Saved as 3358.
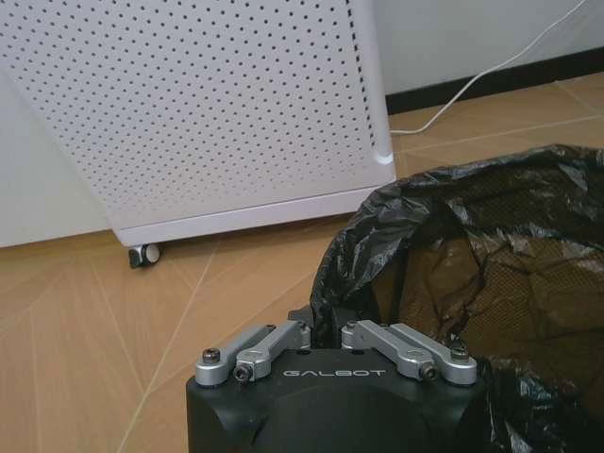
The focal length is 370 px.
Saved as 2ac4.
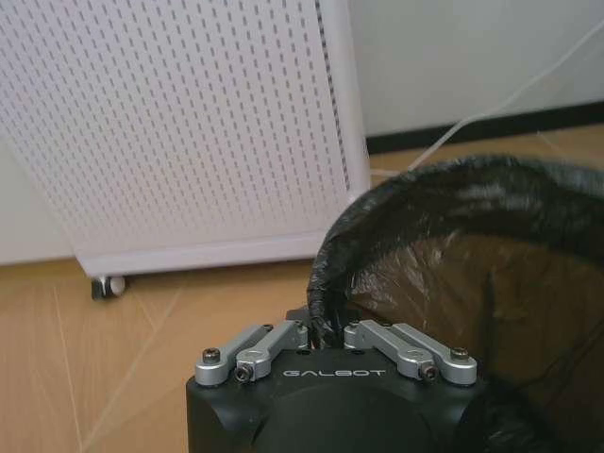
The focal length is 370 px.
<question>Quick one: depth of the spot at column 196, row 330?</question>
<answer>about 62.4 centimetres</answer>
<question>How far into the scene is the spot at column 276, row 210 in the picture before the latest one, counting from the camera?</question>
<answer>about 65.4 centimetres</answer>
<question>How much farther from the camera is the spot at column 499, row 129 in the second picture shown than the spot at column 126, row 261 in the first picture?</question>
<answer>13.1 centimetres</answer>
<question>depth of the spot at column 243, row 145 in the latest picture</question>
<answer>about 52.4 centimetres</answer>
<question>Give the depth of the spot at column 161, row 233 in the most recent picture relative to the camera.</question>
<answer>about 63.4 centimetres</answer>
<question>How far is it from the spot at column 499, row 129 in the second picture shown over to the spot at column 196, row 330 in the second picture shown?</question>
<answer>about 89.3 centimetres</answer>
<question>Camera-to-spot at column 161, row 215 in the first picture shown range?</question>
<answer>about 69.4 centimetres</answer>
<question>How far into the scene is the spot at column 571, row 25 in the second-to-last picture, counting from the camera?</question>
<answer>about 87.3 centimetres</answer>
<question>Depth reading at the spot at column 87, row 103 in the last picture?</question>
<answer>about 52.0 centimetres</answer>
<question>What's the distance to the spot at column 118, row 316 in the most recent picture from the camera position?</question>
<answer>about 69.9 centimetres</answer>
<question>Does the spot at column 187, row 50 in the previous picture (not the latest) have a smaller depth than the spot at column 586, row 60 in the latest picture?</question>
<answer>yes</answer>
